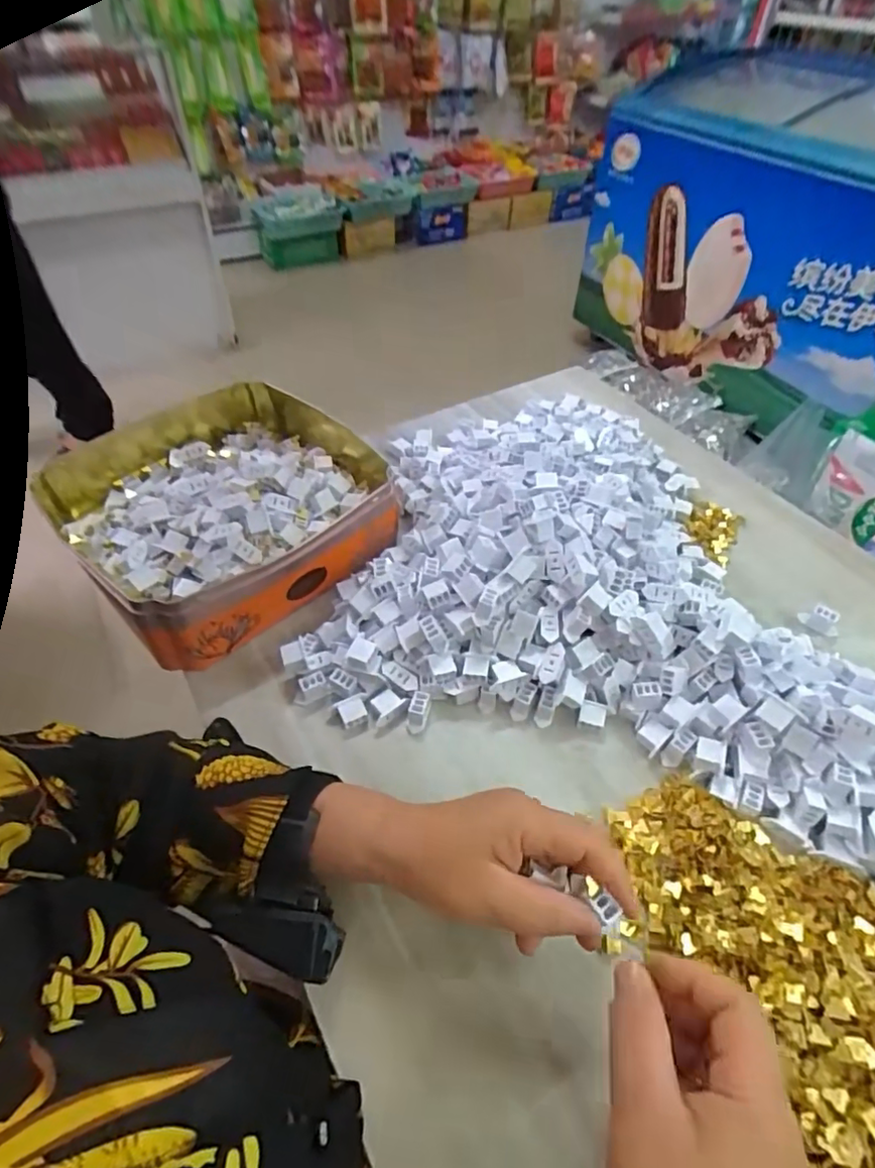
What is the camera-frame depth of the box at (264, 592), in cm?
56.5
